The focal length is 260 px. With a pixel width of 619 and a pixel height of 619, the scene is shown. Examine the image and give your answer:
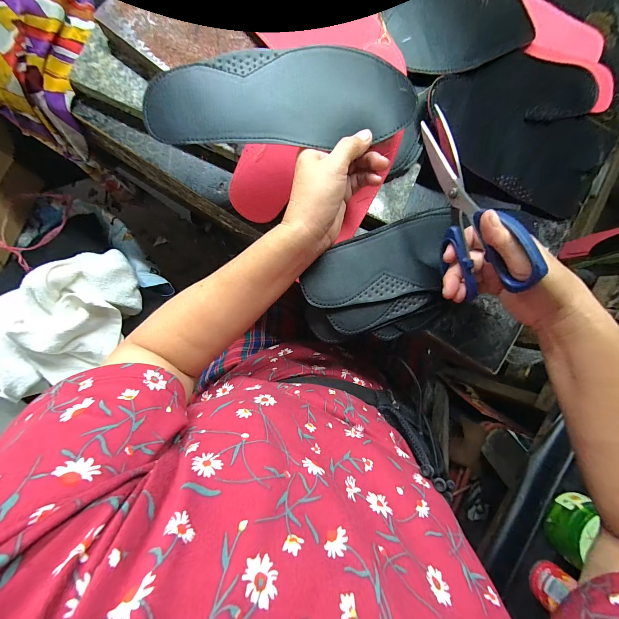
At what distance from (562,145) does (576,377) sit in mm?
321

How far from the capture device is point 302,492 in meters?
0.180

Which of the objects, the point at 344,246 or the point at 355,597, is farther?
the point at 344,246

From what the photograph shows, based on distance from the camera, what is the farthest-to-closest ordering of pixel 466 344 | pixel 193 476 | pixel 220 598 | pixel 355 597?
pixel 466 344 → pixel 193 476 → pixel 355 597 → pixel 220 598

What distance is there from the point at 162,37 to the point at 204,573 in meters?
0.453

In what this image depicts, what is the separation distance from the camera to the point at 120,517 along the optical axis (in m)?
0.126

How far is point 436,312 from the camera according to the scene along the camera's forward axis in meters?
0.331

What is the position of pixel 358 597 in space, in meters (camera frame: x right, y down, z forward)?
(0.025, 0.150, 0.137)

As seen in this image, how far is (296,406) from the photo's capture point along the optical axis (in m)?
0.256

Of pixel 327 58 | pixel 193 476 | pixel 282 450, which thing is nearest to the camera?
pixel 193 476

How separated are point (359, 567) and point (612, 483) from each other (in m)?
0.236

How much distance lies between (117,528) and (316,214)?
23.6 centimetres

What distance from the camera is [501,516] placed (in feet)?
1.588

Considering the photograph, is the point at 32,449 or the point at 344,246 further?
the point at 344,246

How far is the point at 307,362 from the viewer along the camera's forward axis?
386mm

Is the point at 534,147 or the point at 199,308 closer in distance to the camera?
the point at 199,308

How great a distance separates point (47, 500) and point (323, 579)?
0.140m

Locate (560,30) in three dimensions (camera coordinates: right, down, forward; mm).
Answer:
(351, -390, 367)

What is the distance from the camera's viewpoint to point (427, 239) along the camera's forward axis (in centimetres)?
31.6

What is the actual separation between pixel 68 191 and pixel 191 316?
3.539 feet

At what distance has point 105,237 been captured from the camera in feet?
1.711

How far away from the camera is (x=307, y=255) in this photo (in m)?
0.256

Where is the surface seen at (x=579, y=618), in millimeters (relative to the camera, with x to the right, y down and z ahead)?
(191, 219, 186)
